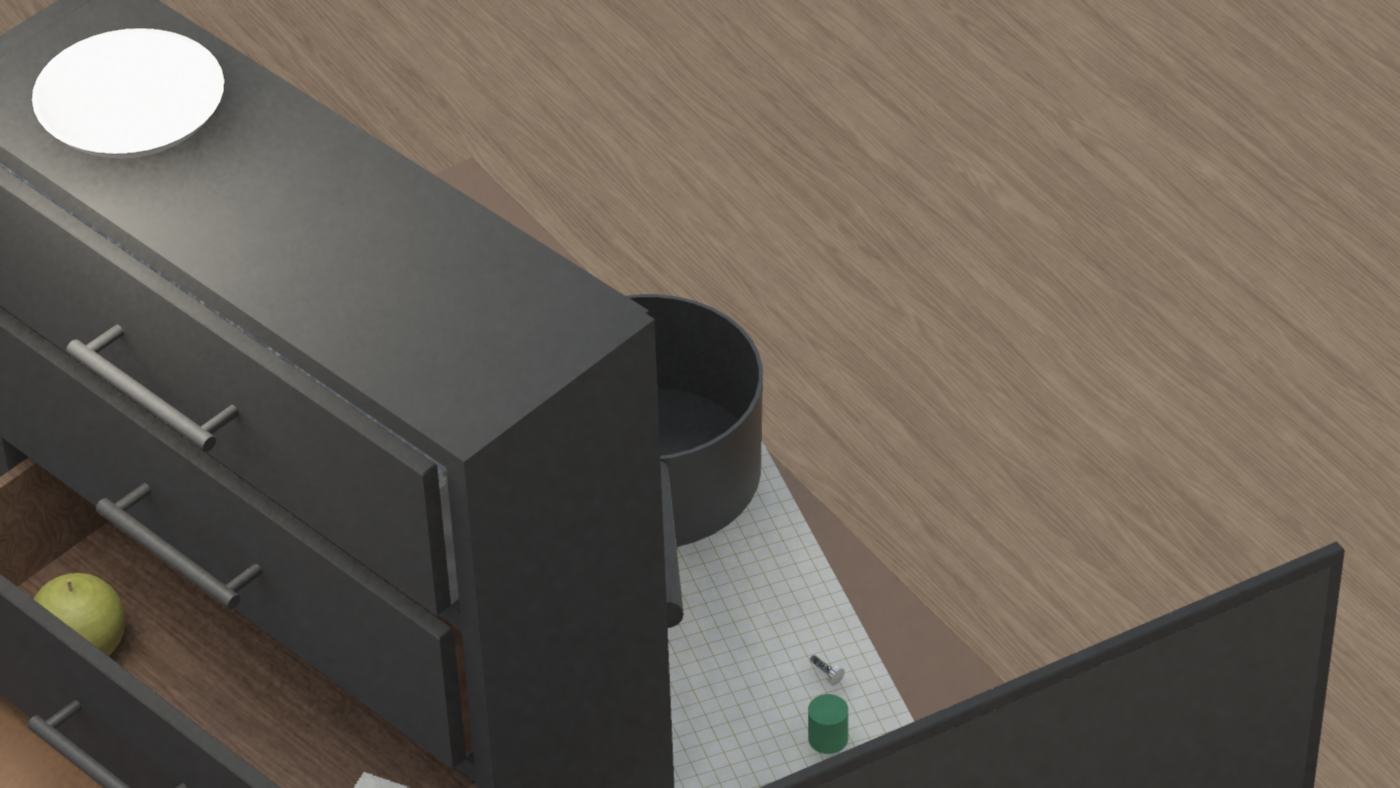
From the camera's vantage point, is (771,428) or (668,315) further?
(771,428)

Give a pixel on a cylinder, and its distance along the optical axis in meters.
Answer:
(828,723), 2.735 meters

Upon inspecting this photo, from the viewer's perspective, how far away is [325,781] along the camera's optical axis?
8.935 ft

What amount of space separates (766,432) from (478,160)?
516 millimetres

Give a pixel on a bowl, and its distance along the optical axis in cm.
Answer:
(128,92), 257.2 cm

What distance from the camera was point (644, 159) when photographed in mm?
4321

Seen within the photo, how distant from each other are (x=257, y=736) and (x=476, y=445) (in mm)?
487

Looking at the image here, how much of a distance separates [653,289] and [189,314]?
68.48 inches

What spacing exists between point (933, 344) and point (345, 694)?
143.8 centimetres

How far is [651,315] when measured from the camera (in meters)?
2.956

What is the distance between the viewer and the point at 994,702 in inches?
86.04

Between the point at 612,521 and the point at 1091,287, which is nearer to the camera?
the point at 612,521

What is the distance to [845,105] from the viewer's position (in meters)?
4.376

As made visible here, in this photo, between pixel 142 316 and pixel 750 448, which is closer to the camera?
pixel 142 316

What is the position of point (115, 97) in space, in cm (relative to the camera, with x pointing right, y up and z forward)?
(-37.2, 18.9, 256.9)

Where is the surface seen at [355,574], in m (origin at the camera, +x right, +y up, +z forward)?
(-0.213, -0.112, 2.496)

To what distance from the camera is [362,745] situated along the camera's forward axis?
2745 mm

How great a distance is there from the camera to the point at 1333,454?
13.073ft

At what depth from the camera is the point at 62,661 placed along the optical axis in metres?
2.675
